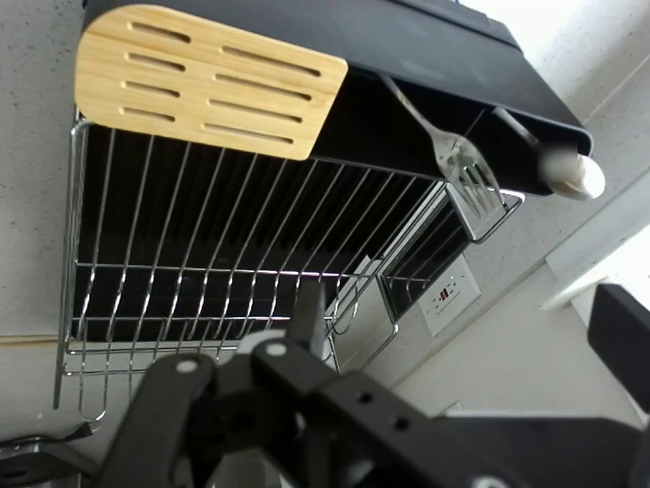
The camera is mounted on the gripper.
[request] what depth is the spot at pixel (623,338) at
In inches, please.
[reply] Approximately 5.3 in.
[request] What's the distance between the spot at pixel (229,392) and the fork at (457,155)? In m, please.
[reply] About 0.226 m apart.
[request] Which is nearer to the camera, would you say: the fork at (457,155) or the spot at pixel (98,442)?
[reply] That's the fork at (457,155).
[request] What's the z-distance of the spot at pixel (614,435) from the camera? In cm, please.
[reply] The camera is 8.7 cm from the spot at pixel (614,435).
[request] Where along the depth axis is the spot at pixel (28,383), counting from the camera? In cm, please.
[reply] I'd say 76.9 cm.
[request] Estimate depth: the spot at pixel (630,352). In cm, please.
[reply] That's 13.1 cm.
